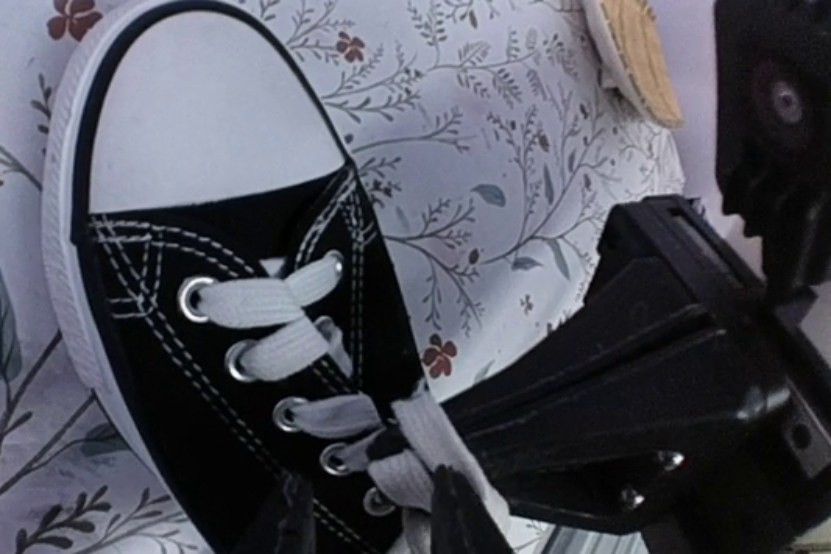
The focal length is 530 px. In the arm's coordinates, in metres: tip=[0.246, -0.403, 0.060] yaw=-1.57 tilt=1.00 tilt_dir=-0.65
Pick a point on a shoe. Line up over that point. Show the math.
Shoe: pixel (231, 316)
Spot straight below the gripper: (232, 456)
Offset right in the image: about -0.023 m
Offset up in the image: about 0.034 m
Image right, in the arm's axes = (cos(yaw), sin(yaw)) = (cos(-1.57), sin(-1.57)) = (0.001, -1.000)
Image up, in the arm's axes = (-sin(yaw), cos(yaw)) = (1.000, 0.001)
Move = offset right * image right + offset up * image up = -0.023 * (0.001, -1.000) + 0.034 * (1.000, 0.001) = (0.034, 0.023) m
New position = tip + move = (0.246, -0.403) + (0.034, 0.023) = (0.280, -0.380) m
Length of the move = sqrt(0.034^2 + 0.023^2) = 0.041 m
Lined up to begin with (within 0.02 m)? 0.041 >= 0.02, so no
